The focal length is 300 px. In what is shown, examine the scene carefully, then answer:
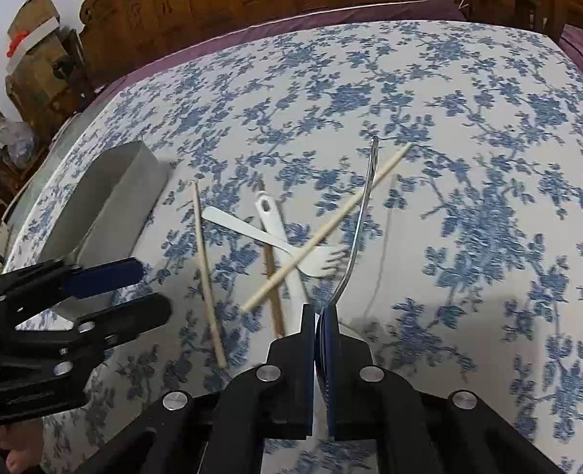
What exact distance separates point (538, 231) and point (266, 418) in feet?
0.698

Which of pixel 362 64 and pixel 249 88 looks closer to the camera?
pixel 362 64

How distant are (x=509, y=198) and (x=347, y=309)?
150 mm

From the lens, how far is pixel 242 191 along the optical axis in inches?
10.72

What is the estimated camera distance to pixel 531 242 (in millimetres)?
159

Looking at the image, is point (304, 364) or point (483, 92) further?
point (483, 92)

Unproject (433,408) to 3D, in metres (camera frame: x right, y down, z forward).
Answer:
(0.038, 0.047, 0.065)

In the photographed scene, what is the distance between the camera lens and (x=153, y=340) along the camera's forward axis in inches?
8.52

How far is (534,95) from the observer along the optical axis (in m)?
0.229

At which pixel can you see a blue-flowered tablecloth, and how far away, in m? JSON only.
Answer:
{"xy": [490, 215], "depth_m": 0.181}

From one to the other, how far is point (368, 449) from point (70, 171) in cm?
69.9

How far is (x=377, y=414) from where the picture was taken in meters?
0.064

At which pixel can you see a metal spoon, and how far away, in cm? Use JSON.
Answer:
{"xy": [362, 215], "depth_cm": 21.4}

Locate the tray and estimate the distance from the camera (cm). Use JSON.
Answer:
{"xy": [113, 200], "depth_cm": 25.6}

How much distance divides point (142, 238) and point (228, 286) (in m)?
0.134

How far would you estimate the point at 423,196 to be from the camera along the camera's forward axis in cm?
20.9

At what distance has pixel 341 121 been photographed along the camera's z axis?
28.6 cm

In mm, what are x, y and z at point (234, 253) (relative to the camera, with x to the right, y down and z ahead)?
(-46, 13, 236)

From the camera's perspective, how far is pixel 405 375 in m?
0.149

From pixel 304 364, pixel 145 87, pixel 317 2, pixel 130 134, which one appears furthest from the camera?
pixel 317 2
